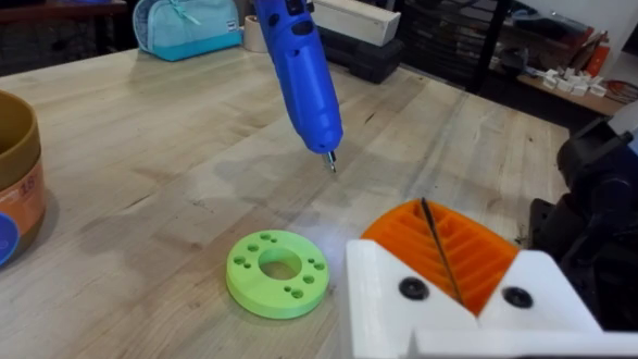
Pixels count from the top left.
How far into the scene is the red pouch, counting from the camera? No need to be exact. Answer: No red pouch in view, so I can't say.
is there a green disc here
Reply YES or NO. Answer: YES
the spot at pixel [393, 292] vs the spot at pixel [558, 36], which is further away Answer: The spot at pixel [558, 36] lies farther out.
What distance separates the spot at pixel [316, 162] from the camera? No need to be exact. Answer: Looks like 0.50m.
At which pixel can you see the teal pouch, and how far away, in m? Answer: [187, 21], 0.69m
Verify: the spot at pixel [64, 157] has smaller depth from the camera than the orange bucket. Reply YES or NO. Answer: NO
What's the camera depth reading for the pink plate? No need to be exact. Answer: There isn't a pink plate in this view.
